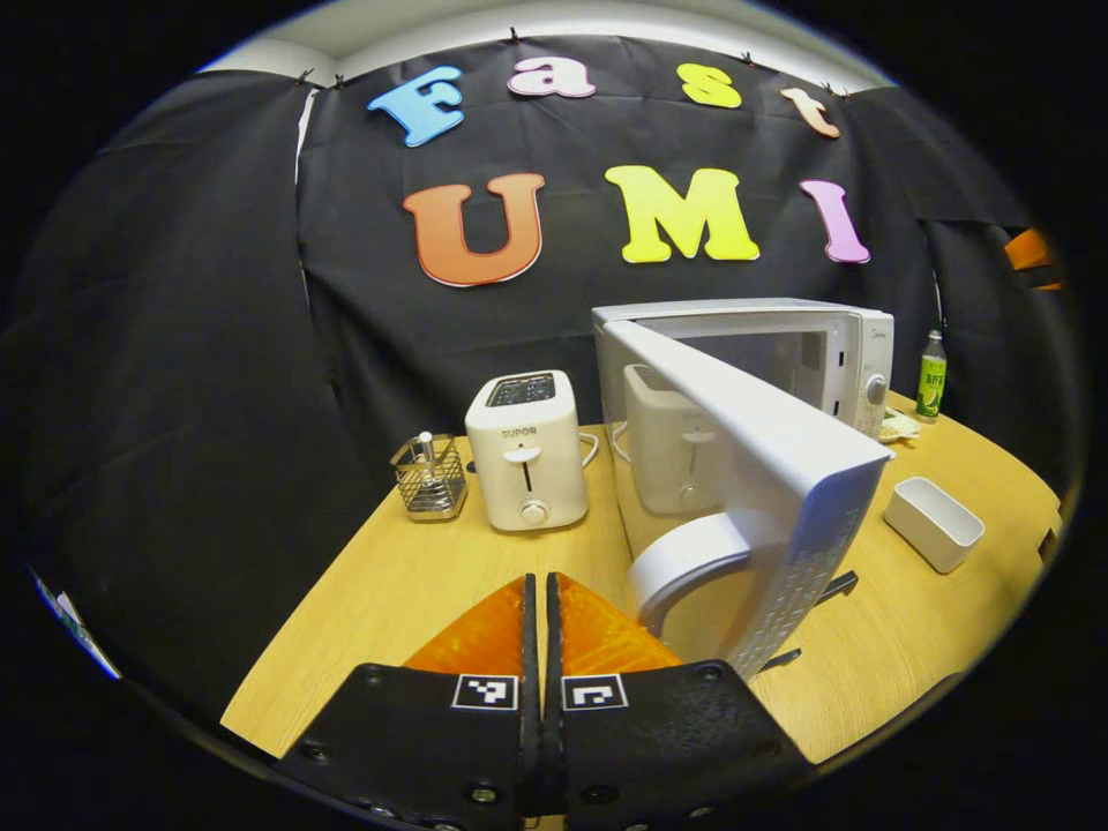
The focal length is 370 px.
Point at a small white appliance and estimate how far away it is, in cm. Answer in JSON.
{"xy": [524, 413], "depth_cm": 36.7}
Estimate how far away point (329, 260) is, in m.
0.62
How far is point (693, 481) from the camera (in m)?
0.14
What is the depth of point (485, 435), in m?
0.36
